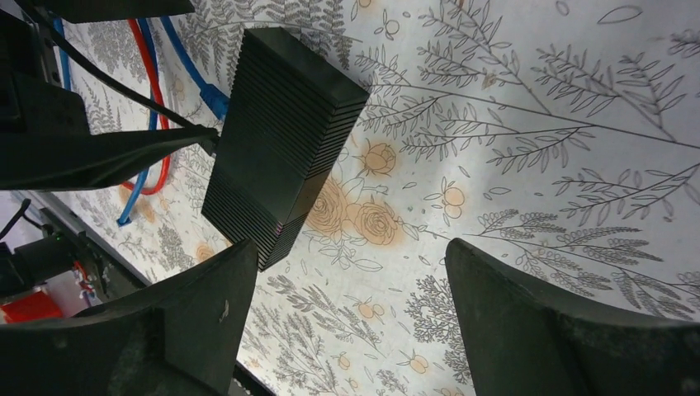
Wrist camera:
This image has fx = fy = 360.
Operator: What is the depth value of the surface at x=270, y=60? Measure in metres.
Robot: 0.178 m
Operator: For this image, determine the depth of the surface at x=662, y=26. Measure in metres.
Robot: 0.115 m
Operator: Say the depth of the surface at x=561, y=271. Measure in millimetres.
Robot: 159 mm
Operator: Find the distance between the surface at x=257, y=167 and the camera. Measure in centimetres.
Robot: 21.2 cm
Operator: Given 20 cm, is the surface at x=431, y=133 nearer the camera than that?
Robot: yep
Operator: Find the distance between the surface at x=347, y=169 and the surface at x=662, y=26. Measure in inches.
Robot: 5.7 in
